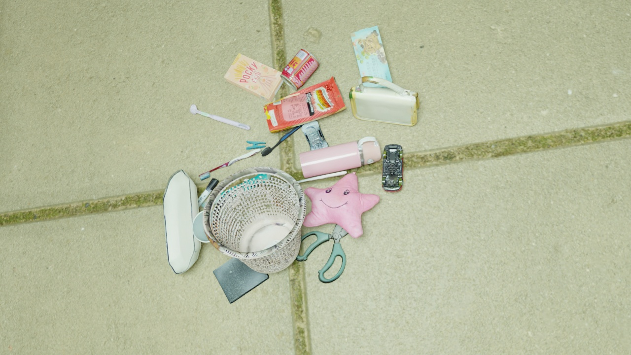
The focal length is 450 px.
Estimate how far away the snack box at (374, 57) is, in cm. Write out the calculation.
Edges: (376, 25), (390, 81)
Physical size parallel to the image plane ≈ 15.1 cm
Size in pixels = √((390 − 376)² + (81 − 25)²) = 58 px
Depth = focal length × physical size ÷ size in pixels = 450 × 15.1 ÷ 58 = 117.2 cm
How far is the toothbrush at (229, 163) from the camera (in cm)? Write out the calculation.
Edges: (199, 178), (262, 148)
Physical size parallel to the image plane ≈ 18.6 cm
Size in pixels = √((262 − 199)² + (178 − 148)²) = 70 px
Depth = focal length × physical size ÷ size in pixels = 450 × 18.6 ÷ 70 = 119.6 cm
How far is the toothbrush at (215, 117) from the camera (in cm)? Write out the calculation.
Edges: (190, 107), (248, 130)
Physical size parallel to the image plane ≈ 17.5 cm
Size in pixels = √((248 − 190)² + (130 − 107)²) = 62 px
Depth = focal length × physical size ÷ size in pixels = 450 × 17.5 ÷ 62 = 127.0 cm
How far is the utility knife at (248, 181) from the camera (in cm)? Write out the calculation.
Edges: (199, 205), (269, 175)
Physical size parallel to the image plane ≈ 20.1 cm
Size in pixels = √((269 − 199)² + (205 − 175)²) = 76 px
Depth = focal length × physical size ÷ size in pixels = 450 × 20.1 ÷ 76 = 119.0 cm
